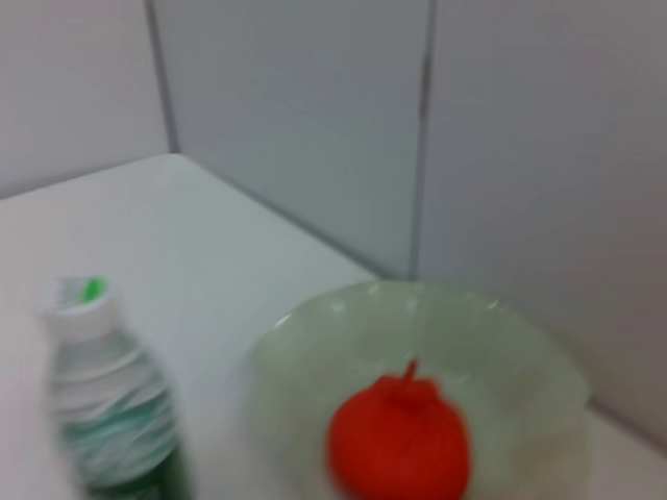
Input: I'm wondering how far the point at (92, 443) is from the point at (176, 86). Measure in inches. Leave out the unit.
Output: 20.8
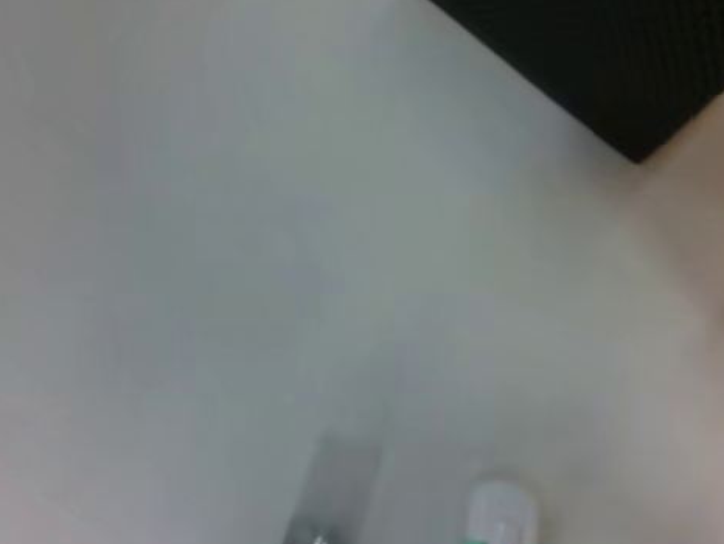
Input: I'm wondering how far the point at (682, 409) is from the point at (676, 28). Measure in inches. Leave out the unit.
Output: 3.5
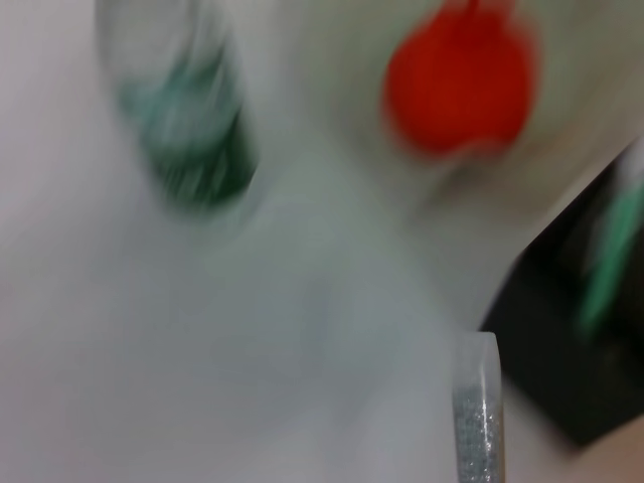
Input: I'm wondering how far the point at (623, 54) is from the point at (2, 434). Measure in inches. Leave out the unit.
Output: 16.1
